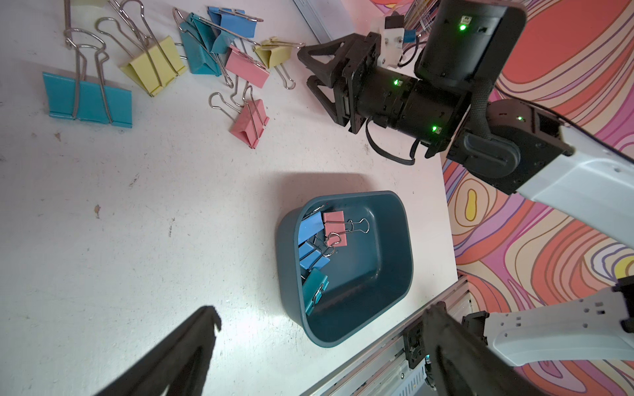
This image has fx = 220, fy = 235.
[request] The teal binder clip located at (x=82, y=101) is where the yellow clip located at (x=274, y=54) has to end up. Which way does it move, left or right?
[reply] left
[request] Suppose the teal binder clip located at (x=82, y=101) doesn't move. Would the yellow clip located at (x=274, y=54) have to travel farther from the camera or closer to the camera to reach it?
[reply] closer
